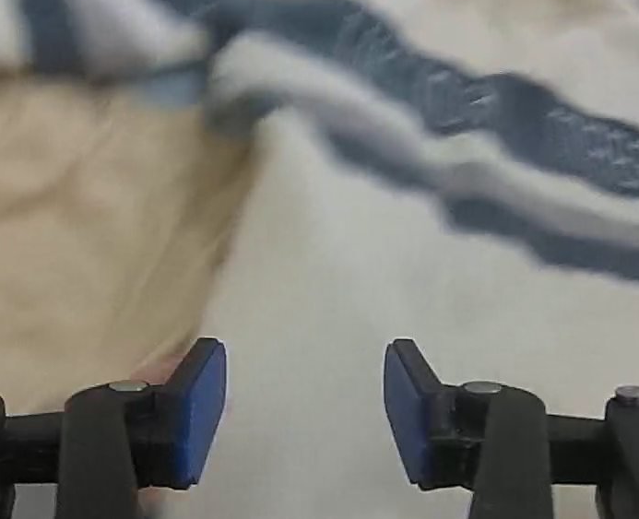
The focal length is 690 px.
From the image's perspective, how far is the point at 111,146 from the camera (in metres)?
0.333

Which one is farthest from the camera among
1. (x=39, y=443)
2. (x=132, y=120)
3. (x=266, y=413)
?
(x=132, y=120)

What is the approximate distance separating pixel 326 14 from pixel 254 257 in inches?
7.95

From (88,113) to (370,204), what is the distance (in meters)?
0.152

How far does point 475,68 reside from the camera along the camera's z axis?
1.573 ft

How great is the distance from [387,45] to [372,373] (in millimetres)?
249

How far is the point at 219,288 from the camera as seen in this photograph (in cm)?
27.0

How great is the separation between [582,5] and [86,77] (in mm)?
447

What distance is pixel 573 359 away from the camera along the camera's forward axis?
346 mm

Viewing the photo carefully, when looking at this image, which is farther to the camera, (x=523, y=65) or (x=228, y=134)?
(x=523, y=65)

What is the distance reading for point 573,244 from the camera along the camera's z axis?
0.402 meters

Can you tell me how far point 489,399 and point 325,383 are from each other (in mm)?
167

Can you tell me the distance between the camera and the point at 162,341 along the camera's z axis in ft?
0.910

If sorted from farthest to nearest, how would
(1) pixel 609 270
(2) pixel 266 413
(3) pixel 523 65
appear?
(3) pixel 523 65
(1) pixel 609 270
(2) pixel 266 413

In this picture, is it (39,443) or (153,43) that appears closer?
(39,443)

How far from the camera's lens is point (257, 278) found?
0.277 metres

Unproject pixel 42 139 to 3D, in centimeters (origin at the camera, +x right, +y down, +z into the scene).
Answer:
(-13.6, -5.7, 31.8)

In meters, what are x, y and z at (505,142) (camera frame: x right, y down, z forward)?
(0.121, -0.074, 0.433)

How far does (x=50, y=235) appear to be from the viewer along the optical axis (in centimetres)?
29.2

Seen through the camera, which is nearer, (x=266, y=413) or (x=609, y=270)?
(x=266, y=413)

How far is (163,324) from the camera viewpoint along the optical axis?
0.283 m

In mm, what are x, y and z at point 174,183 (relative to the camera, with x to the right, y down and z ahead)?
(-70, -36, 330)

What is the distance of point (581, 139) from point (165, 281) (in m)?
0.328
